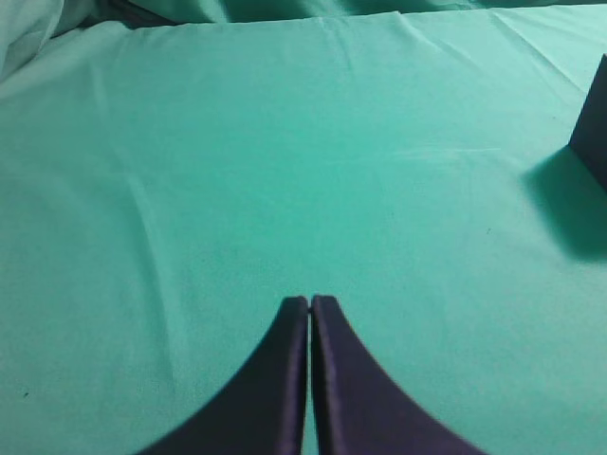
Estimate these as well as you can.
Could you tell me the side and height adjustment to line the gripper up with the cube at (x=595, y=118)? Depth aside, aligning with the cube at (x=595, y=118) needs a move of 217 mm right and 11 mm up.
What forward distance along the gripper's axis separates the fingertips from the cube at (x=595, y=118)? The approach-axis offset between the TCP and the cube at (x=595, y=118) is 259 mm.
